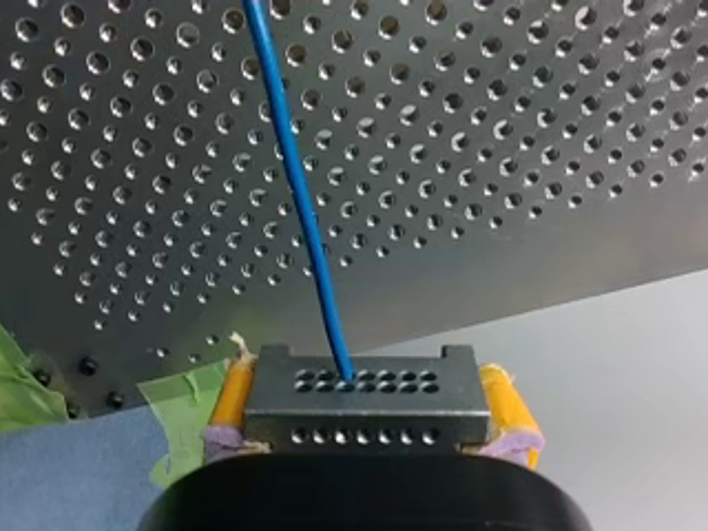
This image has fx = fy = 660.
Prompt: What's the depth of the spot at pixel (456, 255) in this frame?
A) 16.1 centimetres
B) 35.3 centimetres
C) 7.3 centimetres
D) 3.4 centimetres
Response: B) 35.3 centimetres

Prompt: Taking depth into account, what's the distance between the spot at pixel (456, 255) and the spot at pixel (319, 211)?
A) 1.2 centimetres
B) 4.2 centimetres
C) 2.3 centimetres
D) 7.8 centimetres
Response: D) 7.8 centimetres

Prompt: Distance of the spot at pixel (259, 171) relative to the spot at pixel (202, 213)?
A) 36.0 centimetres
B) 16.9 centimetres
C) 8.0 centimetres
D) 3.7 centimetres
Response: D) 3.7 centimetres

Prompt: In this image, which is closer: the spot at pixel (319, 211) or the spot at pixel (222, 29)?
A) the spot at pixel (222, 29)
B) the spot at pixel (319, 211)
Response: A) the spot at pixel (222, 29)

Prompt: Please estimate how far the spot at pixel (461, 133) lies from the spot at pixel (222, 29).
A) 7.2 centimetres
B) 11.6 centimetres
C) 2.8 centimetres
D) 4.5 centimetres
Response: B) 11.6 centimetres

